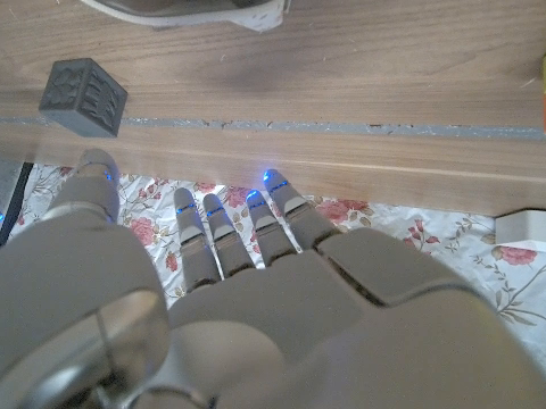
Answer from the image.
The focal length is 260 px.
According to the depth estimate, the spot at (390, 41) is 185mm from the camera.
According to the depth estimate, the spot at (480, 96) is 225mm from the camera.
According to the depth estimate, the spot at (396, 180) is 403mm from the camera.
